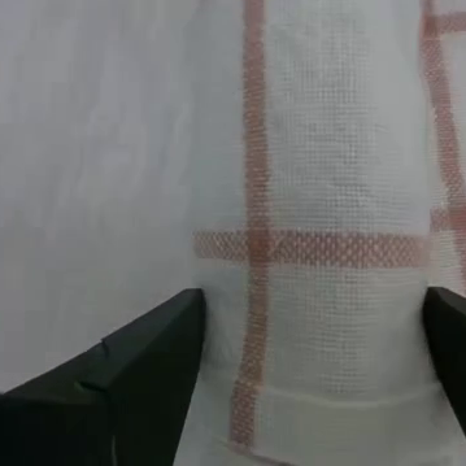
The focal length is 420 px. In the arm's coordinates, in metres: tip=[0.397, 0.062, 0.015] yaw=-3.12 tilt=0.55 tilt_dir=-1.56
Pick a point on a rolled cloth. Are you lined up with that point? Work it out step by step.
Rolled cloth: pixel (312, 375)
Spot straight below the gripper: (315, 306)
Error right in the picture ~ -0.001 m
Error up in the picture ~ -0.017 m
Picture right, in the arm's axes = (cos(yaw), sin(yaw)) = (cos(-3.12), sin(-3.12)) = (-1.000, -0.022)
Picture up, in the arm's axes = (-sin(yaw), cos(yaw)) = (0.022, -1.000)
Move = error right * picture right + error up * picture up = -0.001 * (-1.000, -0.022) + (-0.017) * (0.022, -1.000) = (0.001, 0.017) m
Goal = tip + move = (0.397, 0.062) + (0.001, 0.017) = (0.398, 0.079) m
Length of the move = sqrt(0.001**2 + 0.017**2) = 0.017 m
Lined up (within 0.02 m)? 0.017 < 0.02, so yes
